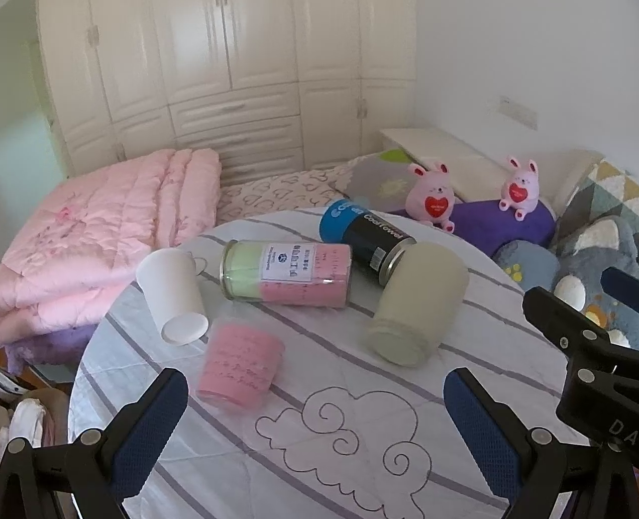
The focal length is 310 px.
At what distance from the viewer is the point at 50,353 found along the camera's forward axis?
72.8 cm

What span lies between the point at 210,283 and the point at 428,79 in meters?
1.884

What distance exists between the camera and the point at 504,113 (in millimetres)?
1114

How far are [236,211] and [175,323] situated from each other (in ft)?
3.689

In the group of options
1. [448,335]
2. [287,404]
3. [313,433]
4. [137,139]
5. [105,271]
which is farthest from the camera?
[137,139]

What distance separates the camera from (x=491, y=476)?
6.2cm

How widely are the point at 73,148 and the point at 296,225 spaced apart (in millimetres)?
1974

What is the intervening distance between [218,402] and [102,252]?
2.424 ft

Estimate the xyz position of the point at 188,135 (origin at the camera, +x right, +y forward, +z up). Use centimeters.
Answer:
(-79.4, 166.9, 77.1)

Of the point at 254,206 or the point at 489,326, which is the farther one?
the point at 254,206

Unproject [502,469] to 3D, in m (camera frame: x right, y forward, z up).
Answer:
(0.050, 0.058, -0.055)

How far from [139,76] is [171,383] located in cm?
196.4

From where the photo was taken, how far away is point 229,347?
0.228 meters

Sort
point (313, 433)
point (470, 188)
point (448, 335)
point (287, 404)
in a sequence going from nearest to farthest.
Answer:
point (313, 433), point (287, 404), point (448, 335), point (470, 188)

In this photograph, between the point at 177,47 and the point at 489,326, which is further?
the point at 177,47

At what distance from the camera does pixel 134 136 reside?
1560mm

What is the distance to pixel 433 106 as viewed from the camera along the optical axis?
5.404ft

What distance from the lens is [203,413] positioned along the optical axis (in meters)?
0.235

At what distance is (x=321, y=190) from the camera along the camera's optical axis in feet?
4.603

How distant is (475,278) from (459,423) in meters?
0.301

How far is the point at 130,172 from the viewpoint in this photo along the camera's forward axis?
113.8 cm

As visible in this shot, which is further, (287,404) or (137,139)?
(137,139)

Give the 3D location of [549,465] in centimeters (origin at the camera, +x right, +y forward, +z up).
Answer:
(5.7, 4.6, -4.8)
